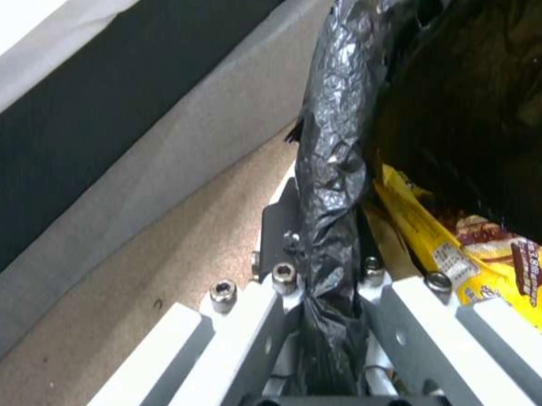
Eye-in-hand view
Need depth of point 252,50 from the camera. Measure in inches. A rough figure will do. 19in.
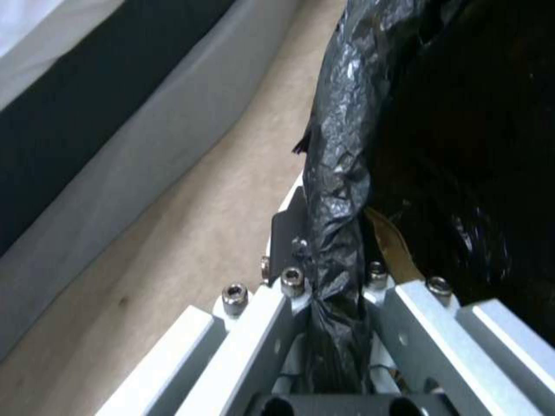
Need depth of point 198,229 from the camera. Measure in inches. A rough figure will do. 23in.
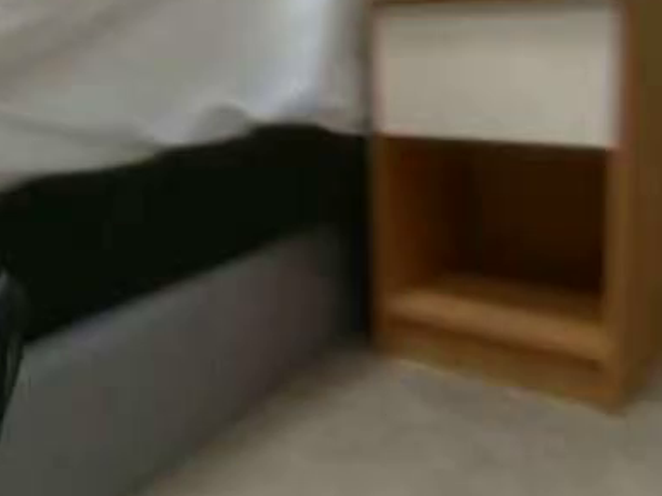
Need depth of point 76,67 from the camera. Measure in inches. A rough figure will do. 34in.
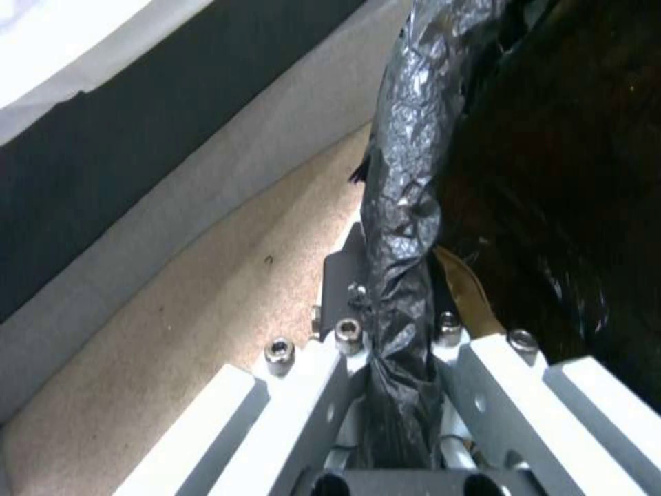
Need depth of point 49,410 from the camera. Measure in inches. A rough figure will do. 21in.
